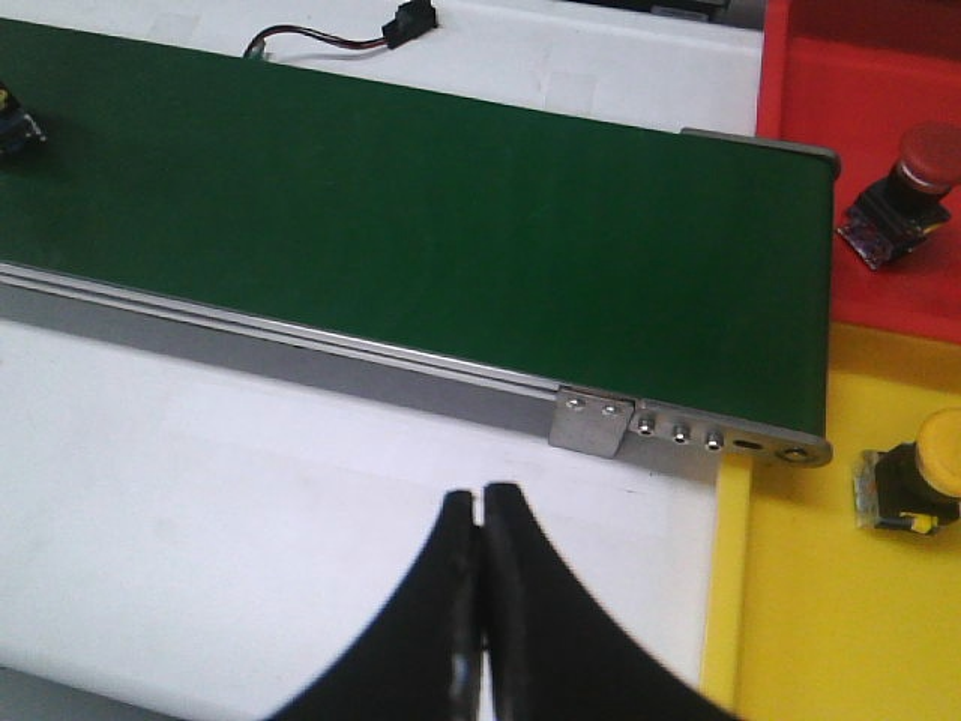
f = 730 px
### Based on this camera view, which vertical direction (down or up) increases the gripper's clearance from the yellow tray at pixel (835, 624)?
Up.

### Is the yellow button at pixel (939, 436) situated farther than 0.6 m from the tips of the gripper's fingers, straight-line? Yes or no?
No.

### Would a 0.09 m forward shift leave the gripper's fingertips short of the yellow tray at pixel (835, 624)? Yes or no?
Yes.

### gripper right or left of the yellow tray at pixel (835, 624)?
Left.

